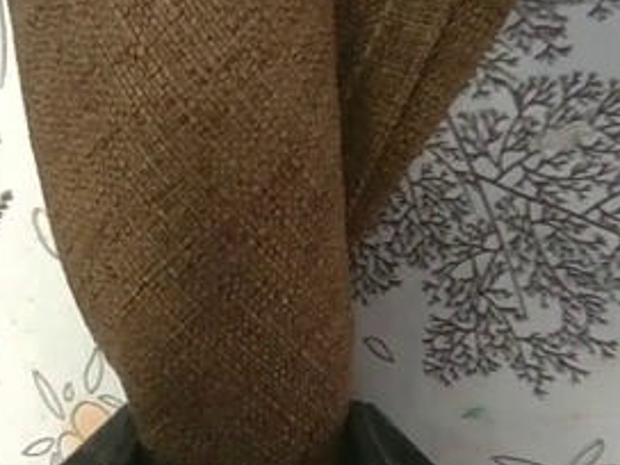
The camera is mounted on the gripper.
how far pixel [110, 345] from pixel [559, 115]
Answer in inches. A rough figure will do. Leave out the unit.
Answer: 3
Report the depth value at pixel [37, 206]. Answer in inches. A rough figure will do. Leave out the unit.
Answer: 7
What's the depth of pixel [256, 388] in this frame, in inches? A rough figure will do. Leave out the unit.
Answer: 5
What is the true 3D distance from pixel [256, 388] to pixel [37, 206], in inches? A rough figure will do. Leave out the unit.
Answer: 3
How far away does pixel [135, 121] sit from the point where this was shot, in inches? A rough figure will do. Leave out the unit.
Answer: 4
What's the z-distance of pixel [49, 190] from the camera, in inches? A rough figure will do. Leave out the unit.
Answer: 5
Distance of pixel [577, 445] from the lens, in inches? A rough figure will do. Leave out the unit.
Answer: 5
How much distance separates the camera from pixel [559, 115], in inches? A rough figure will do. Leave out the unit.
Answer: 5
